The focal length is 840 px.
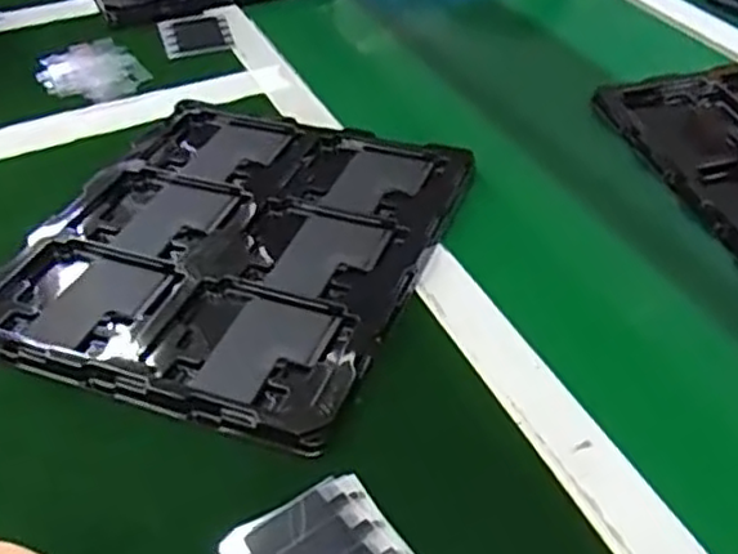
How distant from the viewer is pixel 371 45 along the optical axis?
1081 millimetres

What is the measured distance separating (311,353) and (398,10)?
2.328 ft

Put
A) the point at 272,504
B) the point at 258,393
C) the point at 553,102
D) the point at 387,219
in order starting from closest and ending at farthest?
the point at 272,504
the point at 258,393
the point at 387,219
the point at 553,102

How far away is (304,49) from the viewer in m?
1.049

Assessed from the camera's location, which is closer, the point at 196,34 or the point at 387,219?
the point at 387,219

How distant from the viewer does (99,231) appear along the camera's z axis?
0.647 meters

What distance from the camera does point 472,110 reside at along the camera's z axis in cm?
117.2

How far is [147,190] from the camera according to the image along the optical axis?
68.8cm

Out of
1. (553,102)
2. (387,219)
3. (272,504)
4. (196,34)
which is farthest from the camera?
(553,102)

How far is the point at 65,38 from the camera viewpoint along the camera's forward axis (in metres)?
0.923

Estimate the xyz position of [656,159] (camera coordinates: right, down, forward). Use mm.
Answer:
(244, -100, 721)

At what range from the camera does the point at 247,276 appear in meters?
0.604

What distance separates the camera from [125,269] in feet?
1.999

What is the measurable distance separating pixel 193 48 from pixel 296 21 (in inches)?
6.58

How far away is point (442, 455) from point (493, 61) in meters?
0.806

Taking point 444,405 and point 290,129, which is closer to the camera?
point 444,405

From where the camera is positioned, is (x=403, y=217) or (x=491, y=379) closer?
(x=491, y=379)

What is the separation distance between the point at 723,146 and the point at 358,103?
20.35 inches

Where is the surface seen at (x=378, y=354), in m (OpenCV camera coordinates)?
(0.006, 0.050, 0.542)

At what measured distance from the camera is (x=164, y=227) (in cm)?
64.8

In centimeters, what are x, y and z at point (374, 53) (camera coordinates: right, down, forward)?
(0.7, -28.9, 108.8)

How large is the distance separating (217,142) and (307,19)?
13.49 inches

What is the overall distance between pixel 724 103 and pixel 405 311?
0.430 metres
